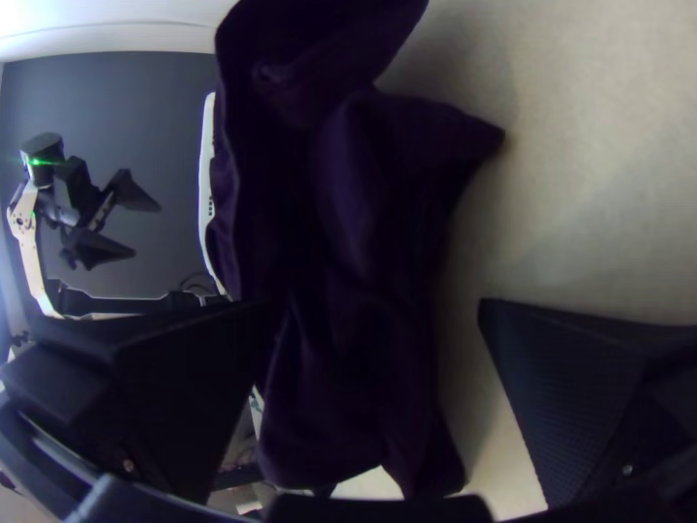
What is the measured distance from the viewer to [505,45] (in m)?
0.087

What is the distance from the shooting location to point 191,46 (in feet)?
3.866

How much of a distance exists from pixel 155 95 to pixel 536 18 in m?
1.728

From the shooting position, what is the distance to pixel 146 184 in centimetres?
133.7

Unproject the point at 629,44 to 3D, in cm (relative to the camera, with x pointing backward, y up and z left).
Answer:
(-5.0, 5.7, -7.6)

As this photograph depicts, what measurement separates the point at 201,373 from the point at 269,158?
0.065 meters

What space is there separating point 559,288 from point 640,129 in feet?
0.176

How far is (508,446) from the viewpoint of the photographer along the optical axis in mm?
108

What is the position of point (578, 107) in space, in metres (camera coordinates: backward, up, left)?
(-0.071, 0.043, -0.066)

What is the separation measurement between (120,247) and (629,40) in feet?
1.421

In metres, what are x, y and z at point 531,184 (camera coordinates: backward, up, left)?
(-0.091, 0.023, -0.057)

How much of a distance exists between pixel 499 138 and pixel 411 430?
108mm

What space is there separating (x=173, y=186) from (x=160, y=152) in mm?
180

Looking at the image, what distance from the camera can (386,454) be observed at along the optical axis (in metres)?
0.115

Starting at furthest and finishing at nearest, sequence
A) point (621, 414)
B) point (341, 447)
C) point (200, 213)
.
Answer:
point (200, 213)
point (341, 447)
point (621, 414)

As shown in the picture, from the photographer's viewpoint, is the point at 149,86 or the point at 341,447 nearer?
the point at 341,447

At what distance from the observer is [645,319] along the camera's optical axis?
0.062m

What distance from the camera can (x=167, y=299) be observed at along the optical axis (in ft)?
2.002

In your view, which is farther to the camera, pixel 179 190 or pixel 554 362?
pixel 179 190

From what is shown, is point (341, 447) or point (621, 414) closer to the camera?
point (621, 414)

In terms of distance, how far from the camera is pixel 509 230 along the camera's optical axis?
3.99 inches

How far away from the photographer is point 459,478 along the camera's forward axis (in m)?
0.122

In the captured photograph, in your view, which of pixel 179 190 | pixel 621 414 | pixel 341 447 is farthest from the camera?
pixel 179 190
